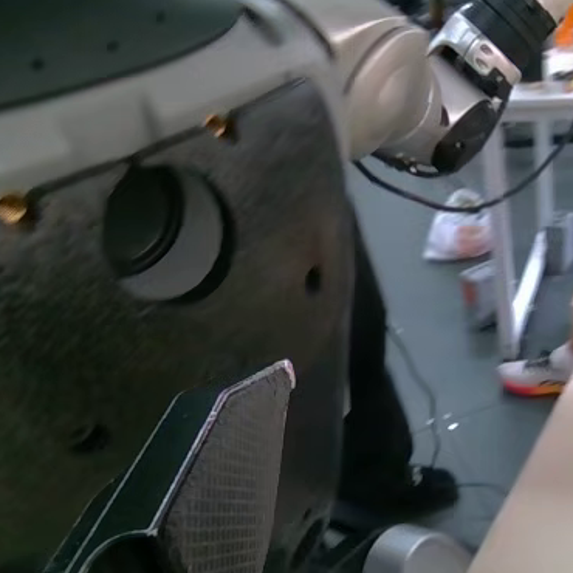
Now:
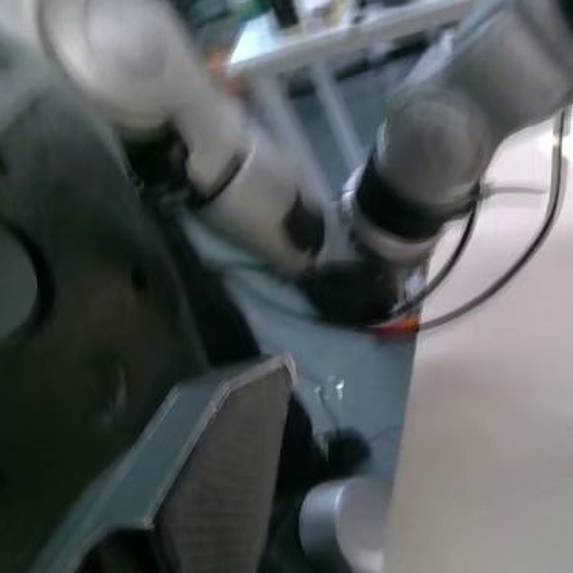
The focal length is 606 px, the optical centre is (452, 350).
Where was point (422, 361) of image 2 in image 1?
[551, 444]
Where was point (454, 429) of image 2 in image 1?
[560, 530]
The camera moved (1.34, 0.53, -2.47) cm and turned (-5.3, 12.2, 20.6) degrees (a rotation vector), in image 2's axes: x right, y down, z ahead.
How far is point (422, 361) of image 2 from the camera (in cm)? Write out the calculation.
Match in image 1: (551, 444)
Lens distortion: small
Without the rotation = (551, 444) rotated by (5.3, -12.2, -20.6) degrees = (440, 370)
Parallax in x = 440 - 422 = 18 px
Pixels from centre = 440 - 452 = -12 px
Depth = (focal length * move right - pixels from centre * move ahead) / parallax = (606 * 1.34 - (-12) * (-2.47)) / 18 = (812.04 - 29.64) / 18 = 782.4 / 18 = 43.5 cm
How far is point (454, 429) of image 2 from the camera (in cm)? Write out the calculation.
Match in image 1: (560, 530)
Lens distortion: small
Without the rotation = (560, 530) rotated by (5.3, -12.2, -20.6) degrees = (476, 443)
Parallax in x = 476 - 454 = 22 px
Pixels from centre = 476 - 452 = 24 px
Depth = (focal length * move right - pixels from centre * move ahead) / parallax = (606 * 1.34 - 24 * (-2.47)) / 22 = (812.04 - (-59.28)) / 22 = 871.32 / 22 = 39.6 cm
